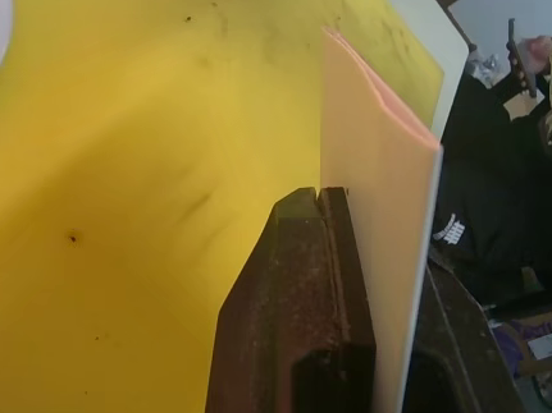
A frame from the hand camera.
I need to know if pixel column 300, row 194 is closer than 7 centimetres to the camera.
no
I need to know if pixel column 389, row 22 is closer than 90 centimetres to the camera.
yes
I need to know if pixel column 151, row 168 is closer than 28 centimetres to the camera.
yes
